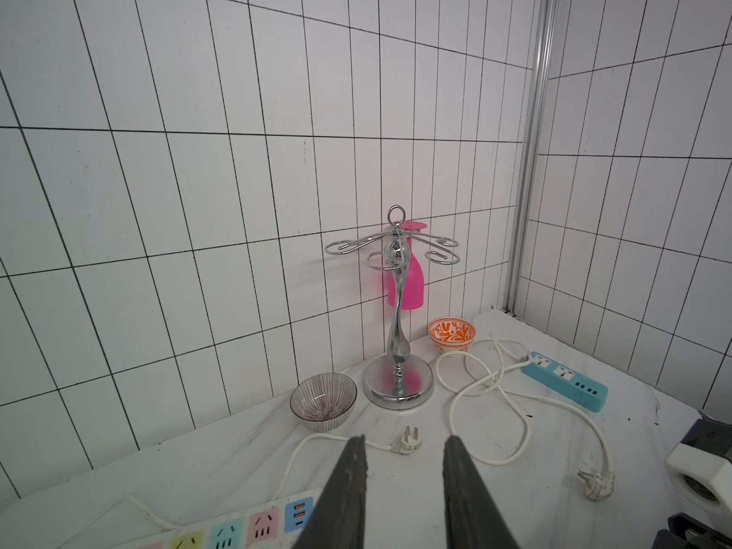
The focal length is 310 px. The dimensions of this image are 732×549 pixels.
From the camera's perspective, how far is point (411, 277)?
0.633m

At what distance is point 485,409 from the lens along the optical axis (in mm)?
552

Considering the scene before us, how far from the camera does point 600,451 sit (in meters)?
0.457

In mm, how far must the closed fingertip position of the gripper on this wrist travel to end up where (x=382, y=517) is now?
399

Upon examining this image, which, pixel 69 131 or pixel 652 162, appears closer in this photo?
pixel 69 131

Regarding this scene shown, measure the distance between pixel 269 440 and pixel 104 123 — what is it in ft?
1.560

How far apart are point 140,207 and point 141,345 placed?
0.196 m

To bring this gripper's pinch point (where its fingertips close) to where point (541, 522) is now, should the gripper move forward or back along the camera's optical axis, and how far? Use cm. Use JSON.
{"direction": "forward", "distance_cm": 28.5}

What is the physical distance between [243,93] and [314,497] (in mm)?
540

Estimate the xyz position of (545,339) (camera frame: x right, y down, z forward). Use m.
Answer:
(0.449, 0.151, 0.723)

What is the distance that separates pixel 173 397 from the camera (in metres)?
0.555

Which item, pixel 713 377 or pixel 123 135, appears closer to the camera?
pixel 123 135

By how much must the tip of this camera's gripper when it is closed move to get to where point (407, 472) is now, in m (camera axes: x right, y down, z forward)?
(0.054, 0.227, 0.363)

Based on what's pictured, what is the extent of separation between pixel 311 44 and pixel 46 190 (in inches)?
15.51

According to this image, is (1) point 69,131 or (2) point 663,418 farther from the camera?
(2) point 663,418

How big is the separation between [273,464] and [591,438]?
519mm

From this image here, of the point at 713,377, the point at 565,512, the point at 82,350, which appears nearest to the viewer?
the point at 565,512

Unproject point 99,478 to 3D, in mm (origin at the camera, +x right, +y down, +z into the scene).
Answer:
(-382, 277, 493)

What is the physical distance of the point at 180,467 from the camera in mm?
498

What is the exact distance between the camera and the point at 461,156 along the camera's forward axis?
2.225ft

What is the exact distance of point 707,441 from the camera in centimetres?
18.3

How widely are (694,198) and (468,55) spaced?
0.497 meters

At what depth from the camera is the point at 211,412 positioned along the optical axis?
593 mm

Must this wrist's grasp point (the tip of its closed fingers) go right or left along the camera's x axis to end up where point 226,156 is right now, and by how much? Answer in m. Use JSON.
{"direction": "left", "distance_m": 0.217}

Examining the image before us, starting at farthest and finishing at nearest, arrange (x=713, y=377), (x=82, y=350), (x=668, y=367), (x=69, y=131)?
(x=668, y=367) > (x=713, y=377) > (x=82, y=350) > (x=69, y=131)

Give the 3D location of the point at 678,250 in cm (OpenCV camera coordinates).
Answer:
(60.6, -4.5, 53.5)

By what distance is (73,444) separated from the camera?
1.655ft
